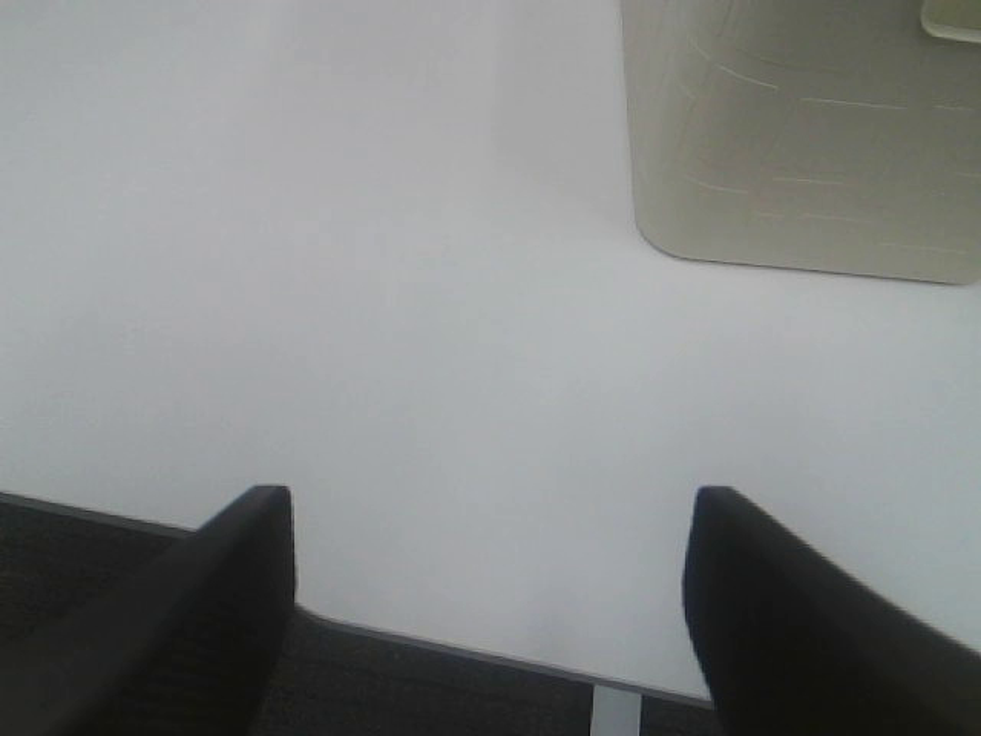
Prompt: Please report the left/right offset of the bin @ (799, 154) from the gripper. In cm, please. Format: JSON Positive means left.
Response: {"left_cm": -12.7}

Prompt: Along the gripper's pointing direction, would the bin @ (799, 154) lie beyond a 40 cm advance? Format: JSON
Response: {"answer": false}

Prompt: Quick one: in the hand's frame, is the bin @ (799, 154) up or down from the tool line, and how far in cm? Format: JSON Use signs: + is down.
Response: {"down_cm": -3.2}

